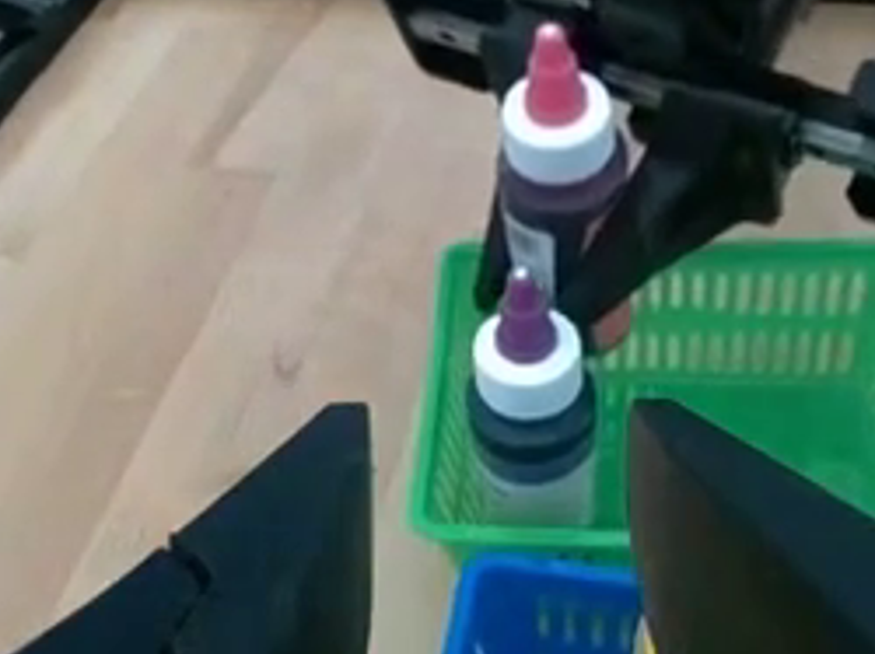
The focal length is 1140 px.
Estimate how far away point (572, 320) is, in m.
0.300
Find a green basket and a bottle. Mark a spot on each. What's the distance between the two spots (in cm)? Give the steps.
Green basket: pixel (792, 337), depth ≈ 37.0 cm
Bottle: pixel (530, 400), depth ≈ 27.8 cm
Gap in the image plane ≈ 9.8 cm
Depth gap = 37.0 - 27.8 = 9.2 cm
Distance = √(gap in the image plane² + depth gap²) = √(9.8² + 9.2²) = 13.4 cm
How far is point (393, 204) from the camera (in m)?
0.479
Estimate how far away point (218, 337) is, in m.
0.436
